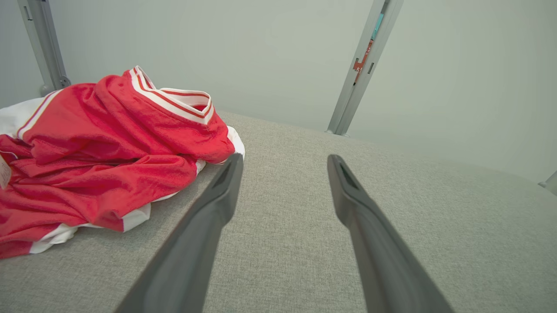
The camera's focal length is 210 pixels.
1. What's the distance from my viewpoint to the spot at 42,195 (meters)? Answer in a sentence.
The estimated depth of the spot at 42,195 from the camera is 0.192 meters.
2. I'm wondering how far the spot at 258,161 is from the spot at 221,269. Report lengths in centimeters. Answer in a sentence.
Going straight from the spot at 221,269 to the spot at 258,161 covers 16.1 centimeters.
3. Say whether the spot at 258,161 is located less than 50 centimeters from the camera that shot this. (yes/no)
yes
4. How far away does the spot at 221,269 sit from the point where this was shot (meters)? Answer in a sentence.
The depth of the spot at 221,269 is 0.189 meters.
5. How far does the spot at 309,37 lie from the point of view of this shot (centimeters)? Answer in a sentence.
From the lens, the spot at 309,37 is about 63.7 centimeters away.
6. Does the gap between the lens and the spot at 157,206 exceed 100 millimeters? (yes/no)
yes
